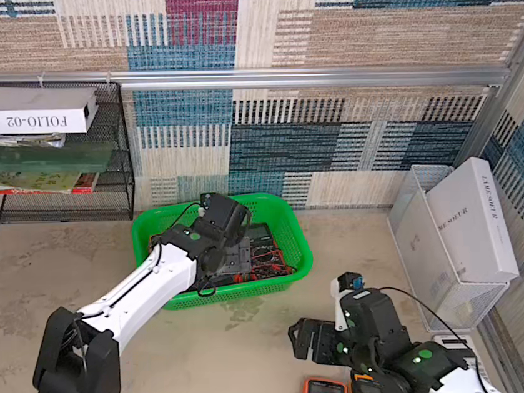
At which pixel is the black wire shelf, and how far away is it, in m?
(35, 152), 1.015 m
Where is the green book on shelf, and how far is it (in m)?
(3, 161), 0.983 m
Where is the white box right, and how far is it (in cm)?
(468, 203), 96.2 cm
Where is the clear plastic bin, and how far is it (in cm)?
(446, 302), 95.0 cm
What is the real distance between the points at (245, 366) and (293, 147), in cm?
52.8
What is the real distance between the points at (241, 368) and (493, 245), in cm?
52.4
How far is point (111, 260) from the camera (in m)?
1.154
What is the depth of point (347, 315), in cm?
64.9
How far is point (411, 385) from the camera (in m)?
0.574
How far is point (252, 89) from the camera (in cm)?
100.8
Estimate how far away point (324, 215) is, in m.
1.240
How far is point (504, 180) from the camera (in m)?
1.018
